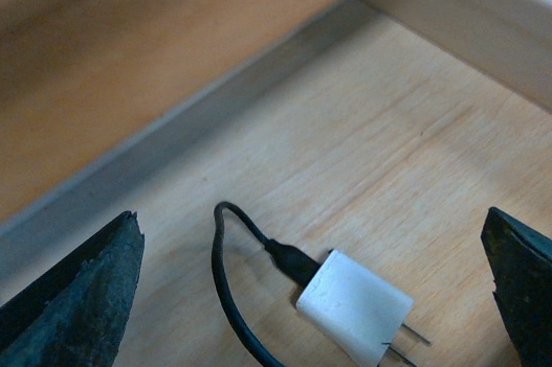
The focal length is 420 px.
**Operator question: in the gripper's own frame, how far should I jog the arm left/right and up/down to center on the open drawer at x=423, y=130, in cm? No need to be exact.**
Shift 11 cm to the right and 8 cm down.

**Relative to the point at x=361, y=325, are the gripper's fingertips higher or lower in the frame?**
In the frame, the gripper's fingertips appear higher than the point at x=361, y=325.

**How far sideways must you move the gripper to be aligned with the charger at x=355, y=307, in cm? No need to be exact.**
Best guess: 4 cm to the right.

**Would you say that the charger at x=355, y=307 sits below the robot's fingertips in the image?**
Yes.

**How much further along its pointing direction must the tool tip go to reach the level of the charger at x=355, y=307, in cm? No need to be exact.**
7 cm.

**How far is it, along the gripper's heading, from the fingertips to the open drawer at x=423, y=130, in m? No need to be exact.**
That'd be 0.21 m.

